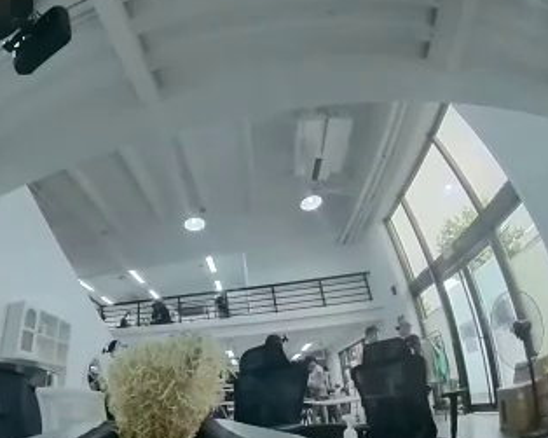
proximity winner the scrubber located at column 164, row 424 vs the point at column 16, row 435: scrubber located at column 164, row 424
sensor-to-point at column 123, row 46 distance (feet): 3.8
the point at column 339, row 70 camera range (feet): 5.3
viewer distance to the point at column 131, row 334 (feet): 17.6
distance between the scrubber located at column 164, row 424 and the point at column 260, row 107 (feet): 5.4
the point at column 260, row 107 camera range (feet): 5.1
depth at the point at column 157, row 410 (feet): 0.2
